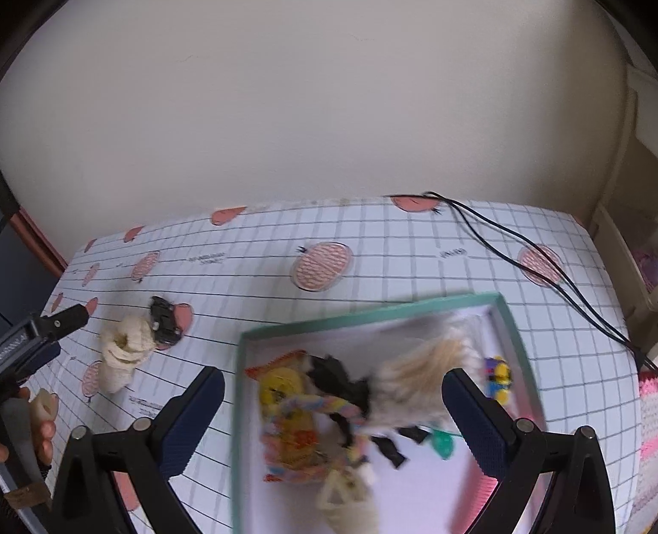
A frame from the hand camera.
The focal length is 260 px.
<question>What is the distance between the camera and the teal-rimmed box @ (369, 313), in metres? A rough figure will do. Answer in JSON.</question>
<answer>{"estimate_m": 0.20}</answer>
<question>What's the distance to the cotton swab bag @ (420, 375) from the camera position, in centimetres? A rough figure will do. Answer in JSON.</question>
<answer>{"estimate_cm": 14}</answer>
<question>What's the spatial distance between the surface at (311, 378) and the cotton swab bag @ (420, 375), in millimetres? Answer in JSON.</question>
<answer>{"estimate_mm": 82}</answer>
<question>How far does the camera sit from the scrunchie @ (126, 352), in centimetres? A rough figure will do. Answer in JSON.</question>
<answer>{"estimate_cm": 22}</answer>
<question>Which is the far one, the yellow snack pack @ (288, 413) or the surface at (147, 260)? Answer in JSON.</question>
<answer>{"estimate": "surface at (147, 260)"}</answer>
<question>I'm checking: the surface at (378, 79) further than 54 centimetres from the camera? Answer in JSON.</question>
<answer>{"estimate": false}</answer>
